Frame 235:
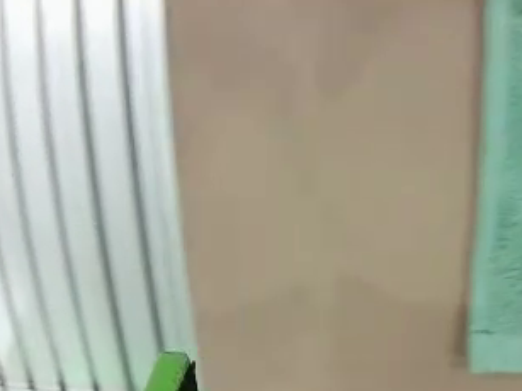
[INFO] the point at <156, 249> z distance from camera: 0.398 meters
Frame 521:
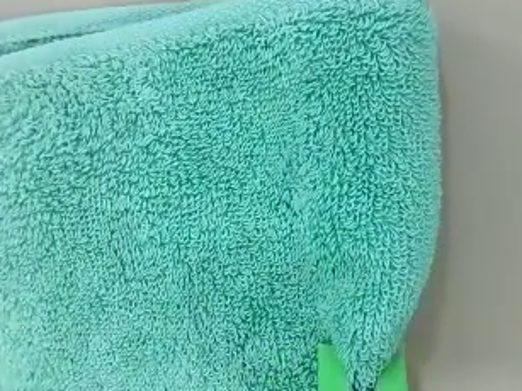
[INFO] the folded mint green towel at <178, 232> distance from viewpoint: 0.152 meters
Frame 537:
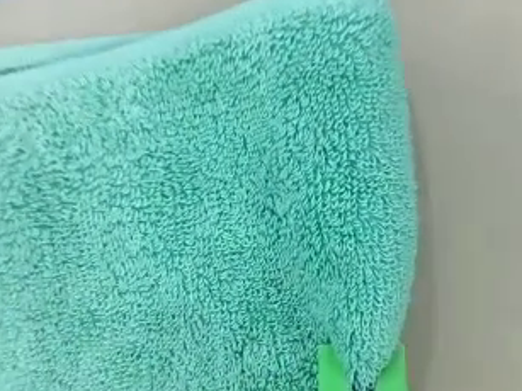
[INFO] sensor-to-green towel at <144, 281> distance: 0.159 meters
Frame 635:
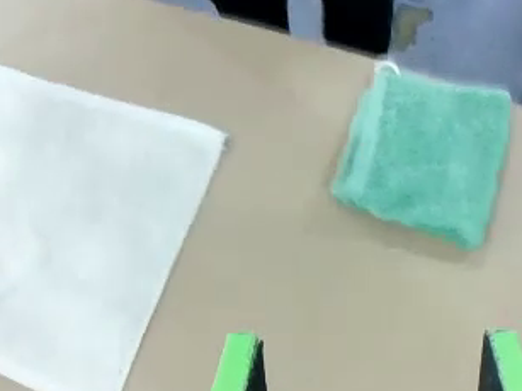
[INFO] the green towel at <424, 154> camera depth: 0.640 meters
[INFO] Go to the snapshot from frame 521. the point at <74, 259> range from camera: 0.159 meters
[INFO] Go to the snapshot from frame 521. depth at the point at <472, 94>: 0.158 meters
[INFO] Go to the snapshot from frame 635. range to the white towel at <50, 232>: 0.662 meters
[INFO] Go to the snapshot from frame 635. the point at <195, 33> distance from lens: 0.759 meters
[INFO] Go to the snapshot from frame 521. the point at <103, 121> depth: 0.153 meters
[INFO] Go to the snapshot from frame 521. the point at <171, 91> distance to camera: 0.148 meters
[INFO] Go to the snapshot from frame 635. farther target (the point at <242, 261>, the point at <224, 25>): the point at <224, 25>
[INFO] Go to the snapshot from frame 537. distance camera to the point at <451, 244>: 0.176 meters
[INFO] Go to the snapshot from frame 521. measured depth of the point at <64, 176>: 0.156 meters
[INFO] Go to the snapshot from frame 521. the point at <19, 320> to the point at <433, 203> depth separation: 0.028 meters
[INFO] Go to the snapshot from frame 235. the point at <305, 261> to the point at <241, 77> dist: 0.072 meters
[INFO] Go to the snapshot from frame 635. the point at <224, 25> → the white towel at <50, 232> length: 0.331 meters
